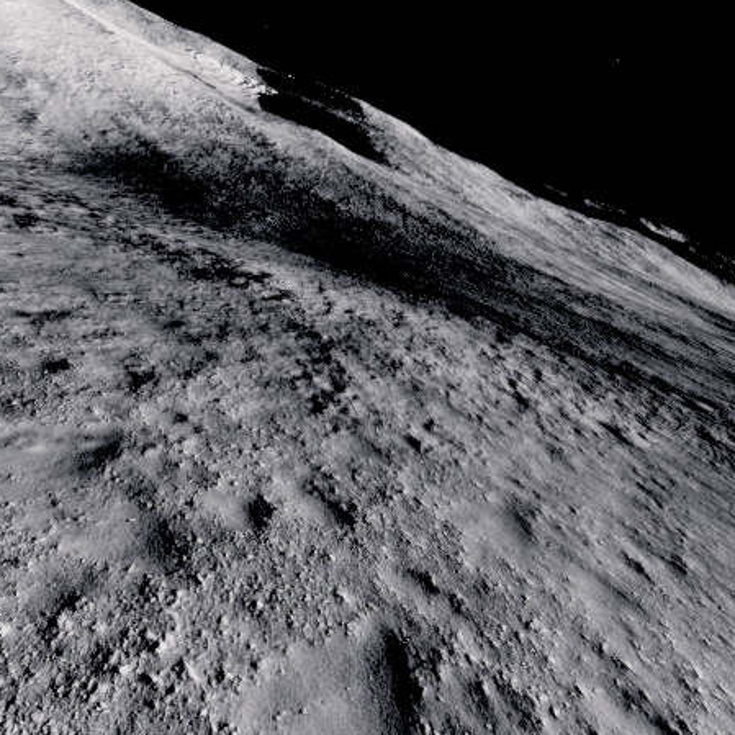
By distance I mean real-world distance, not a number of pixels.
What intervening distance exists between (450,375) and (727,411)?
690 inches

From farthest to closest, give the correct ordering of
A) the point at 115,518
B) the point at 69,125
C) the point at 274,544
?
the point at 69,125, the point at 274,544, the point at 115,518

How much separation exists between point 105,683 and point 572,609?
16.4ft

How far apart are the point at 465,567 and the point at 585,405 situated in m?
13.0

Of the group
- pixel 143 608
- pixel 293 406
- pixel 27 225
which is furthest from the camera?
pixel 27 225

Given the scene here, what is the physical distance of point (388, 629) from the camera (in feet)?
17.3

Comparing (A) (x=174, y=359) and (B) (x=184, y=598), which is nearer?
(B) (x=184, y=598)

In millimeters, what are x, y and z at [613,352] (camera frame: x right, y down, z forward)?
(16190, -1019, 32803)

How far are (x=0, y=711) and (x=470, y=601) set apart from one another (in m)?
4.12

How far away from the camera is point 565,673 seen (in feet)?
17.9

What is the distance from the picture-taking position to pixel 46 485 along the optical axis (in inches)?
225

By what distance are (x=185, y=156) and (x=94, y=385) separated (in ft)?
255

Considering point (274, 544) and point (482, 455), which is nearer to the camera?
point (274, 544)

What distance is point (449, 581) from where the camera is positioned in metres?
6.25

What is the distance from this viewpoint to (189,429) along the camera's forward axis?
25.3 ft

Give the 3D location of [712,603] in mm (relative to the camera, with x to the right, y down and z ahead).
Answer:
(5250, 3530, 7822)

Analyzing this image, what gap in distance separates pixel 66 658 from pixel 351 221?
2695 inches

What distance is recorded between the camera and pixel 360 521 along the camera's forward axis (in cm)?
687

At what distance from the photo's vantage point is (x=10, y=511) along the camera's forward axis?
525cm

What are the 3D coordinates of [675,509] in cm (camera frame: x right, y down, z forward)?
(669, 305, 1106)

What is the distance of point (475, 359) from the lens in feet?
64.2

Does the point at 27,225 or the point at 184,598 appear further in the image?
the point at 27,225

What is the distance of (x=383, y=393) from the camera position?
39.9ft
